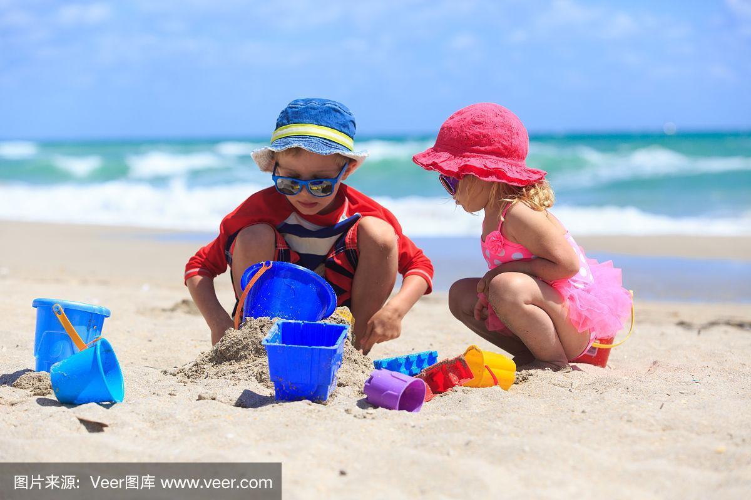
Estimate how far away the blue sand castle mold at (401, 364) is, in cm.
298.6
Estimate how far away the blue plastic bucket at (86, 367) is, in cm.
243.4
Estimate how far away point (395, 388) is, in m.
2.49
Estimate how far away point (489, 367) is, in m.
2.76
